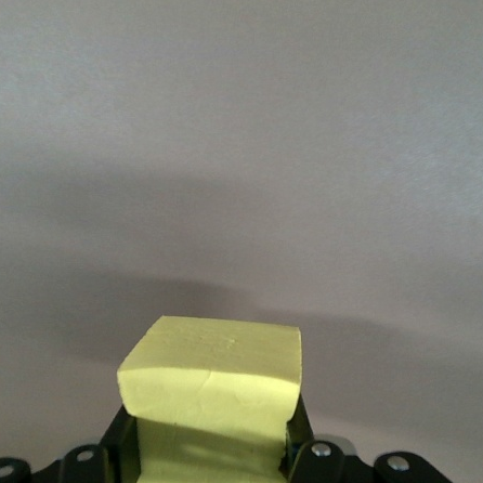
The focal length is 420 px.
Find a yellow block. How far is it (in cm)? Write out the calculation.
Position in the image: (209, 387)
Opposite edges: (138, 417), (290, 417)
Span in pixels = 290 − 138 = 152 px
Actual span ≈ 4.9 cm
Distance from the camera = focal length × actual span / span in pixels = 420 × 4.9 / 152 = 13.5 cm
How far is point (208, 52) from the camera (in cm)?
24.3
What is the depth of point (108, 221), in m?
0.269
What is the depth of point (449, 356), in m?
0.262
